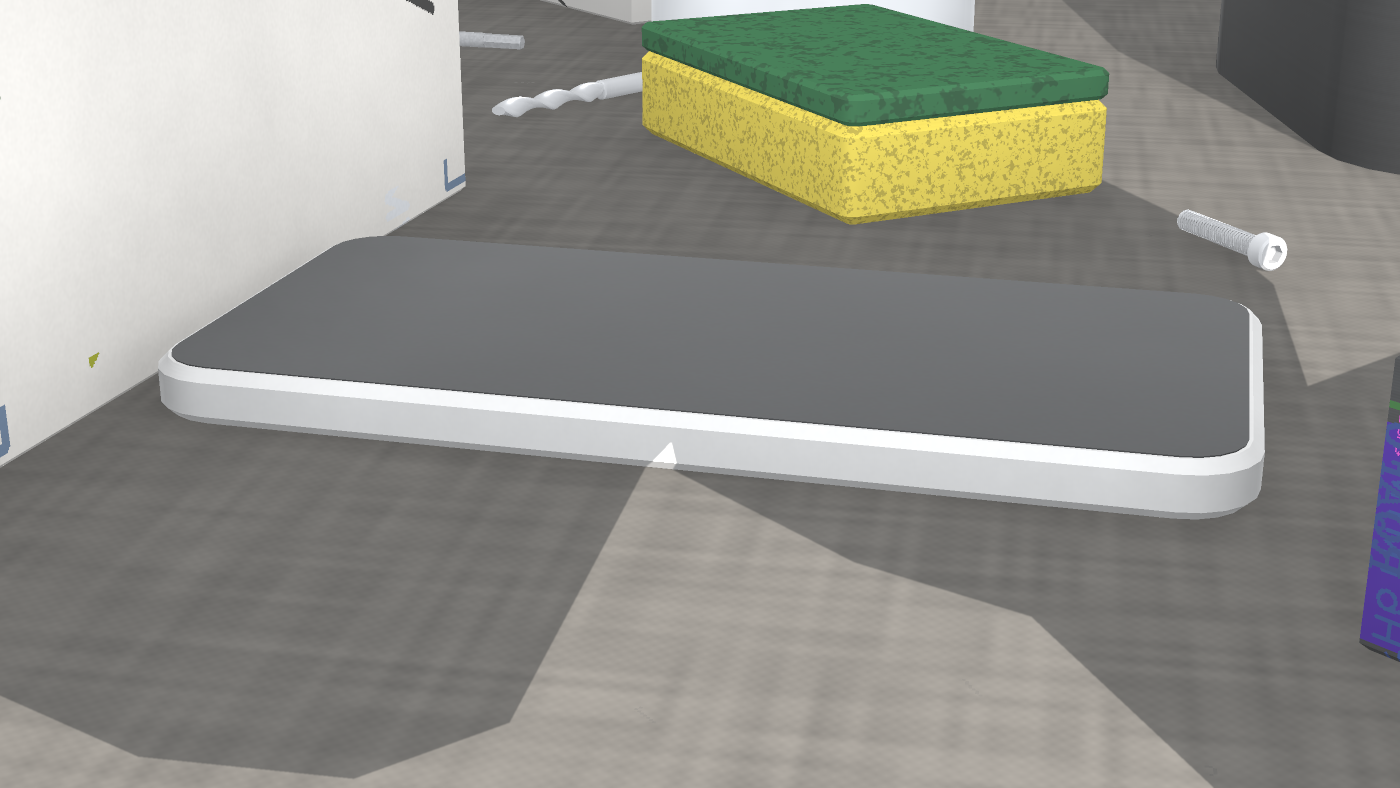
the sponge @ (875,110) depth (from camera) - 36.7 cm
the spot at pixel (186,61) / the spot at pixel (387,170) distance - 7.3 cm
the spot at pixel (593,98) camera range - 48.2 cm
